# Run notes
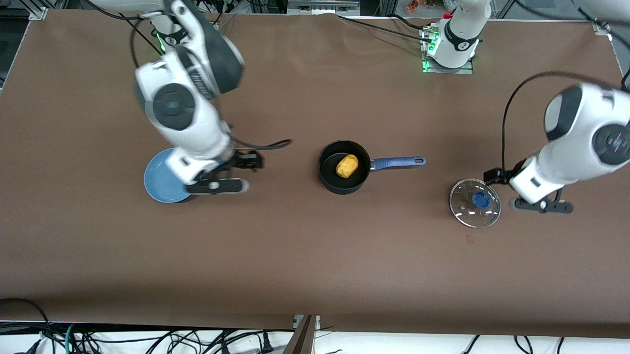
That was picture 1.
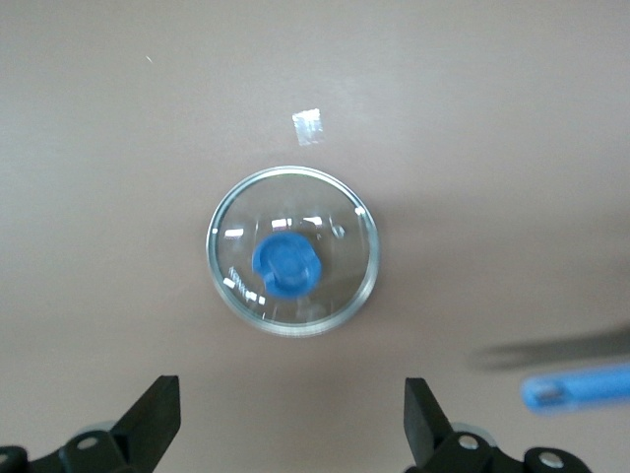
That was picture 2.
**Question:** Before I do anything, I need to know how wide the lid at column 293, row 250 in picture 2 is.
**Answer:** approx. 0.170 metres

